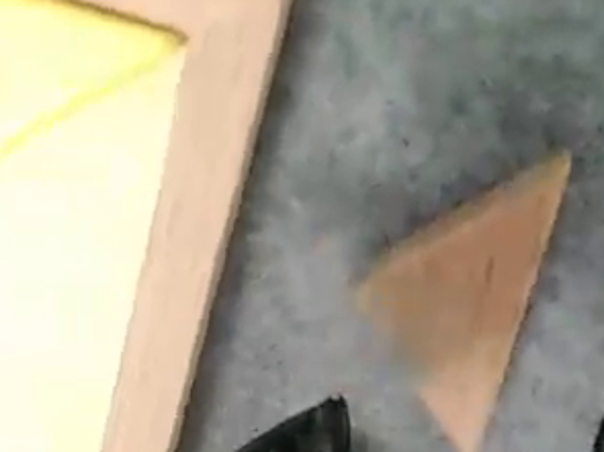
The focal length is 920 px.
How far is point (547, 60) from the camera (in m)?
0.118
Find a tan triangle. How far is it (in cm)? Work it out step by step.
Position in the image: (449, 295)
Endpoints: (382, 264), (524, 310)
Size in pixels = sqrt((524 - 382)**2 + (310 - 264)**2) = 149 px
Real size ~ 2.1 cm
Distance = focal length * real size / size in pixels = 920 * 2.1 / 149 = 13.0 cm
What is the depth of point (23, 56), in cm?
11.3
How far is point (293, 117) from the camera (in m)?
0.123
